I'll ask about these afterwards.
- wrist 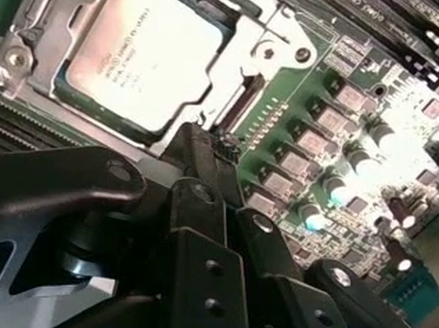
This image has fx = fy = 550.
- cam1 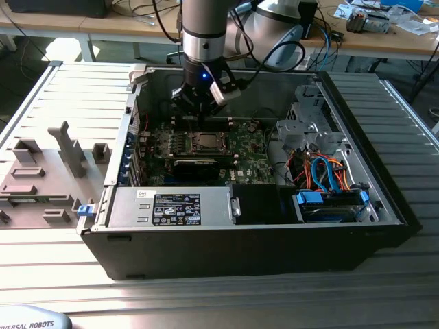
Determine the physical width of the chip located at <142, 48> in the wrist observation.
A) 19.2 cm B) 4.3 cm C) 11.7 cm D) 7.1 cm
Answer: B
